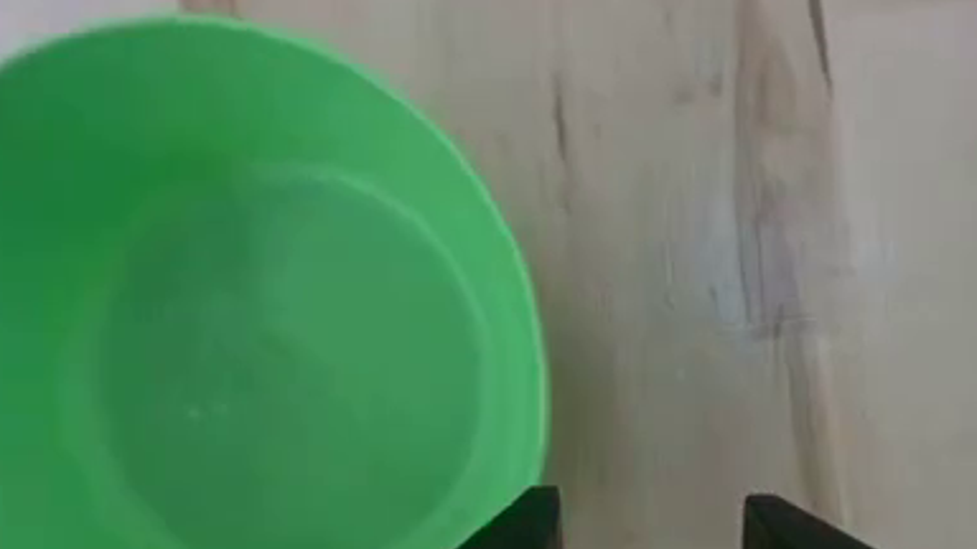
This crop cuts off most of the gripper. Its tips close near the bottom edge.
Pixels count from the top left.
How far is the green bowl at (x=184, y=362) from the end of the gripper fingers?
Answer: 117 mm
